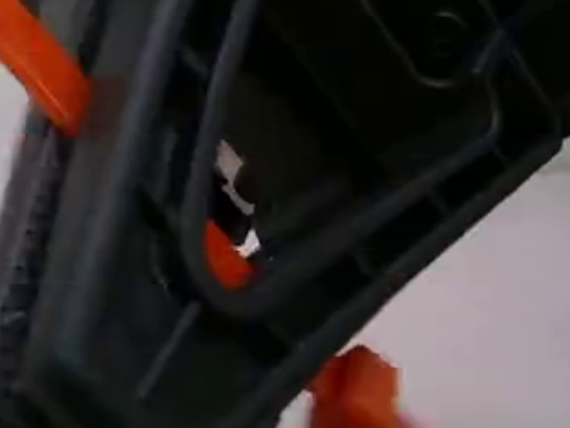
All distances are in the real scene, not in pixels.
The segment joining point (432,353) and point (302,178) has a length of 20 inches.
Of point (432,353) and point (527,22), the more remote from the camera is point (432,353).
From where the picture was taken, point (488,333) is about 24 inches away.
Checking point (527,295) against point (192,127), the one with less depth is point (192,127).
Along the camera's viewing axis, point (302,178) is 4 inches out.
